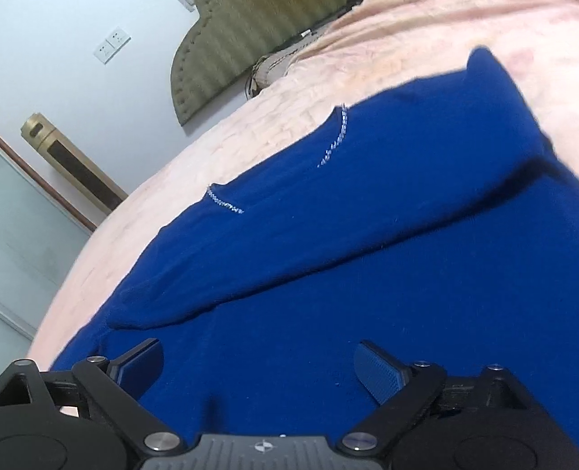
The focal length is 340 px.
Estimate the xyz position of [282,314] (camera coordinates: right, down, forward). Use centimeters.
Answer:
(-0.4, 4.7, 19.6)

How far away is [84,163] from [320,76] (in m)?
1.094

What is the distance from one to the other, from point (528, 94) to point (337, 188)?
17.3 cm

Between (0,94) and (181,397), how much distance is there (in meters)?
1.779

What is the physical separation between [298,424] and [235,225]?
0.648ft

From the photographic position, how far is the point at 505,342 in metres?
0.109

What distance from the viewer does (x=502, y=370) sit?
3.20 inches

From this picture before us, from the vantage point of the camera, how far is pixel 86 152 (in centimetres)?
132.9

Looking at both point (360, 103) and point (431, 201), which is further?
point (360, 103)

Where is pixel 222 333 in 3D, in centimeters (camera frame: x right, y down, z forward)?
(-4.4, 6.5, 21.4)

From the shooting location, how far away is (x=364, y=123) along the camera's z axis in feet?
0.964

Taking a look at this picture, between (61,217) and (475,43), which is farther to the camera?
(61,217)

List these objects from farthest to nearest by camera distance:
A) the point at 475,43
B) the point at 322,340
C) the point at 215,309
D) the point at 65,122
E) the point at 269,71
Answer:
the point at 65,122
the point at 269,71
the point at 475,43
the point at 215,309
the point at 322,340

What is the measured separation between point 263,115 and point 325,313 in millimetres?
449

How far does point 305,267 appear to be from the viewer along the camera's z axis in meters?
0.210

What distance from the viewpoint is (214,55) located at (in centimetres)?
125.3

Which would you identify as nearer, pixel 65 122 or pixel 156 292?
pixel 156 292

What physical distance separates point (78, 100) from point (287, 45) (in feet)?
3.129

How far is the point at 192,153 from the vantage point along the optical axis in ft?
2.246

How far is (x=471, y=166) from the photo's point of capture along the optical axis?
6.98 inches

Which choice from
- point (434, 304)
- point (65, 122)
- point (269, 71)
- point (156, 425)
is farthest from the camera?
point (65, 122)

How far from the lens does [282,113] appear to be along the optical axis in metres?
0.485

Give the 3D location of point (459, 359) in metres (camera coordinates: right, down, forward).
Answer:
(0.070, 0.048, 0.118)
